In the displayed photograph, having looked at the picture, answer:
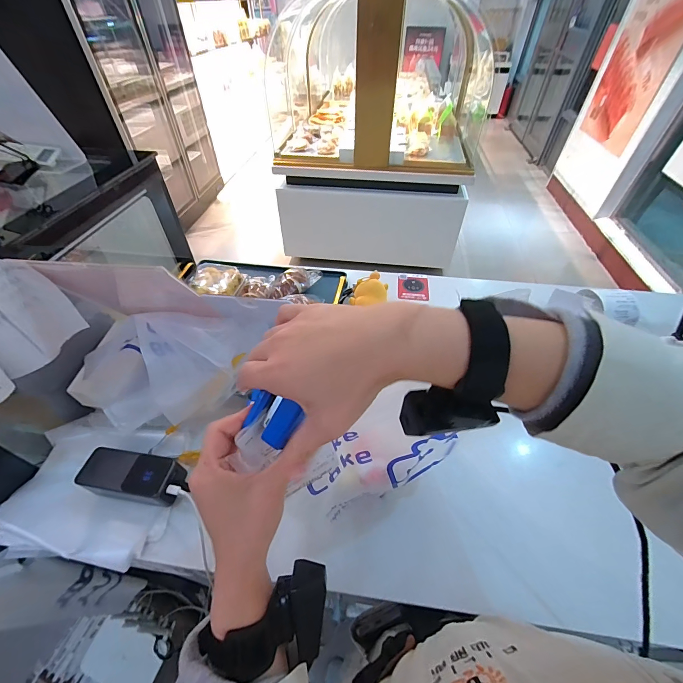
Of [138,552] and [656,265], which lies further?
[656,265]

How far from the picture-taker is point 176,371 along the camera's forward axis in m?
0.468

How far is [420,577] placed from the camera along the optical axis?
0.410 meters

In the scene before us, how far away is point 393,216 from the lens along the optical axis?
2.127 metres

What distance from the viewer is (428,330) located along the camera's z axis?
0.627 feet

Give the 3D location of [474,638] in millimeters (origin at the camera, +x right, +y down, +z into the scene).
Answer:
(120, 267, 288)

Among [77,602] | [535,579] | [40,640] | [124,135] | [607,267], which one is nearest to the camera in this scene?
[535,579]

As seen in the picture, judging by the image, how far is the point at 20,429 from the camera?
57.6cm

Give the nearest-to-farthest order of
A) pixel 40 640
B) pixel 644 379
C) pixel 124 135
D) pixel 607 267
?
1. pixel 644 379
2. pixel 40 640
3. pixel 124 135
4. pixel 607 267

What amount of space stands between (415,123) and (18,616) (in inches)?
106.09

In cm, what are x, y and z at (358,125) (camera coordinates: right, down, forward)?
(8.8, -112.2, 166.4)

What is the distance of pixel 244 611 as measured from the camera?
23.9 cm

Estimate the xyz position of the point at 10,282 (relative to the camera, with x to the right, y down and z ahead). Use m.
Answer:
(-0.421, -0.075, 0.407)

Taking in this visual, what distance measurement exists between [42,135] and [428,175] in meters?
1.717

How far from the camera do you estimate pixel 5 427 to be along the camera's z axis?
559 millimetres

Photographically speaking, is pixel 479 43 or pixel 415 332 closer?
pixel 415 332

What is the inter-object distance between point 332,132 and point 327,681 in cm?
234.0

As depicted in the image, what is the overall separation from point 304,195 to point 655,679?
7.174 ft

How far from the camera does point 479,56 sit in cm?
197.3

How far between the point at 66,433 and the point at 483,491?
0.648 m

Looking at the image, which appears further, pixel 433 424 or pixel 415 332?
pixel 433 424

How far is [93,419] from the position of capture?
1.698 feet

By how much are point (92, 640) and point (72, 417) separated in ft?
2.362
